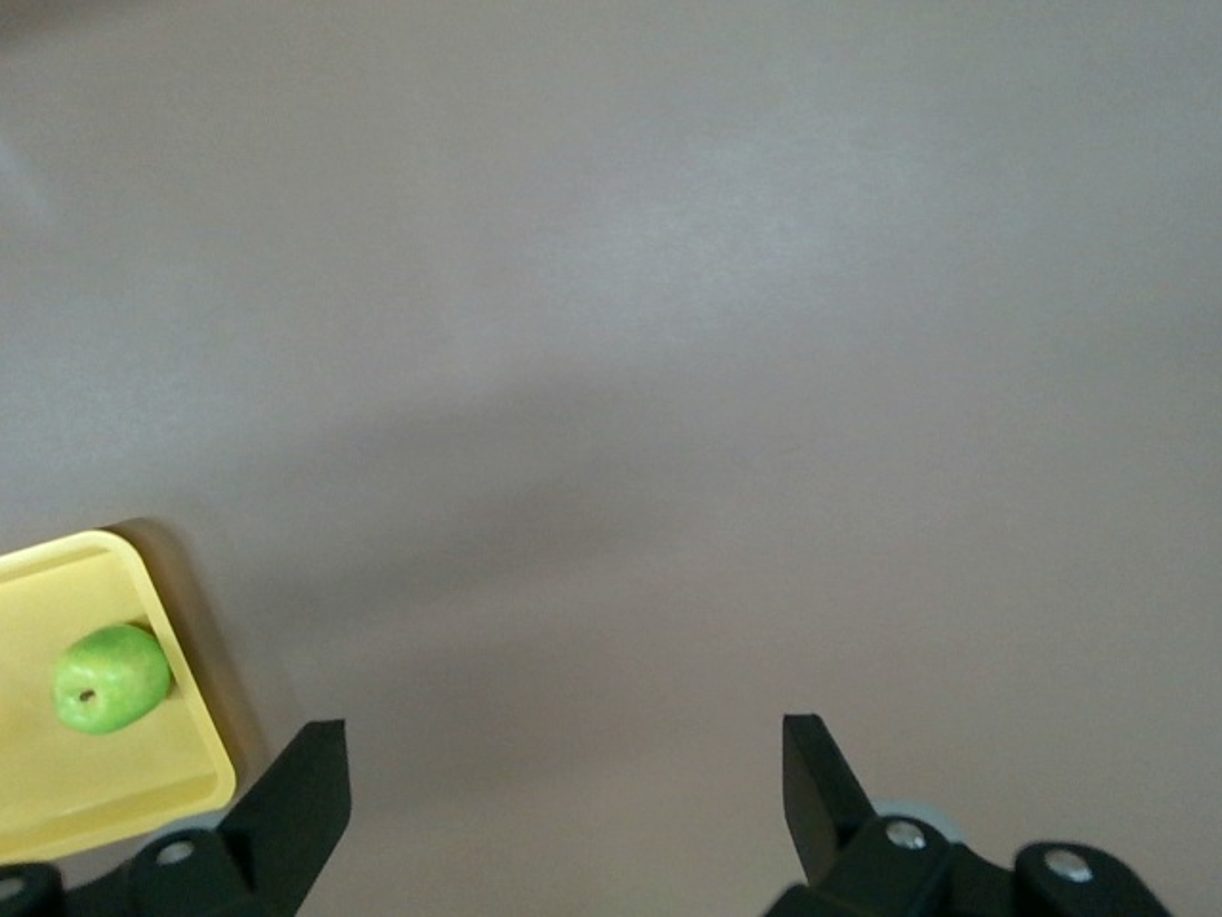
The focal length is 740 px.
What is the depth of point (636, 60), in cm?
53.8
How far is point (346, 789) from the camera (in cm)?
15.1
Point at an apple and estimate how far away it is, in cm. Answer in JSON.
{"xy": [109, 679], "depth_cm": 56.6}
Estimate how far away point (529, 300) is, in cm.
57.5
